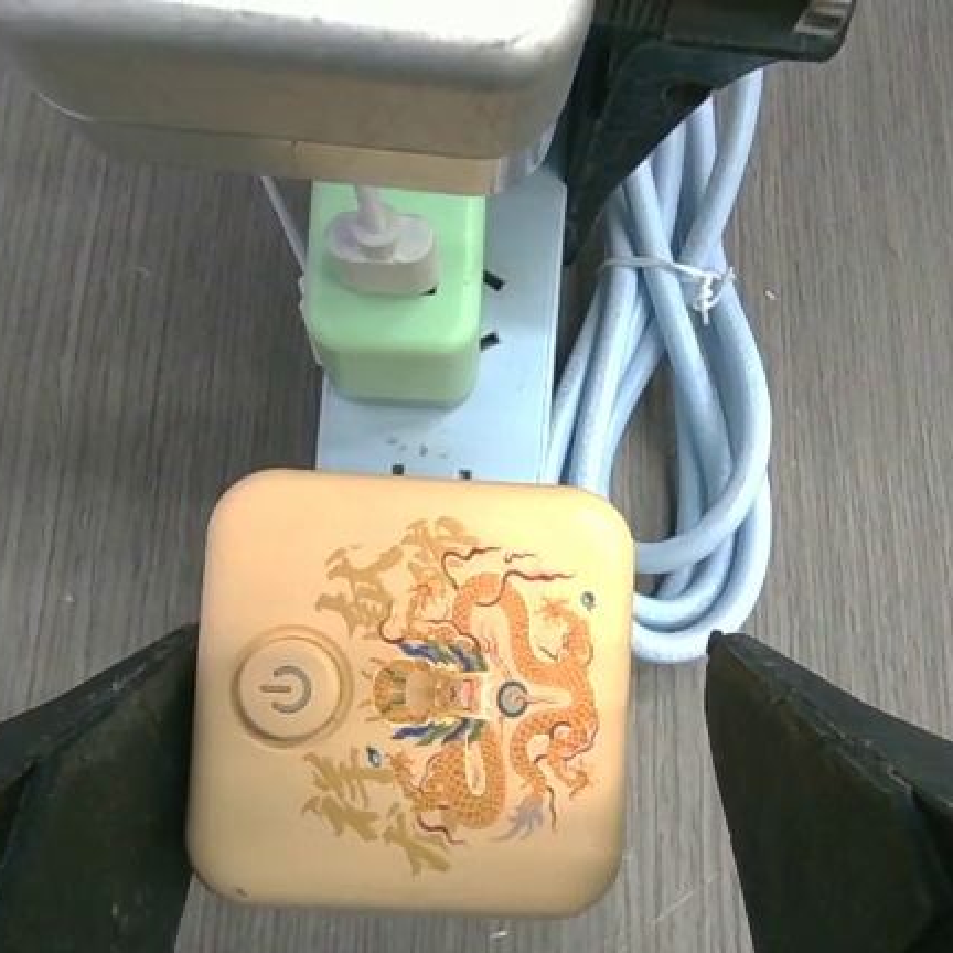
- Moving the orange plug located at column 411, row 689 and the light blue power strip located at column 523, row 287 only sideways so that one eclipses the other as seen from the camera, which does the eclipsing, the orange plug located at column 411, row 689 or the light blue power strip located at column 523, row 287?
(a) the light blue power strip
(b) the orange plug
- (b) the orange plug
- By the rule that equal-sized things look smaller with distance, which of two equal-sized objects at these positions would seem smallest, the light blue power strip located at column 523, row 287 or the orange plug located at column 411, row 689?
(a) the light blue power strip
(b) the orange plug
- (a) the light blue power strip
